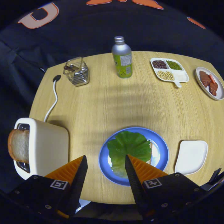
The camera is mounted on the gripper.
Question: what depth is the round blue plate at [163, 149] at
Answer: 25.4 centimetres or so.

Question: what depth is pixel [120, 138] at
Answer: 28.5 centimetres or so.

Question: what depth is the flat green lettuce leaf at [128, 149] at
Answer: 26.9 centimetres or so.

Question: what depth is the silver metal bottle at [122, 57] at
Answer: 27.3 centimetres or so.

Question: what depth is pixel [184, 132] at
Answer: 27.7 centimetres or so.

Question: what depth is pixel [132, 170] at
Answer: 9.6 centimetres or so.

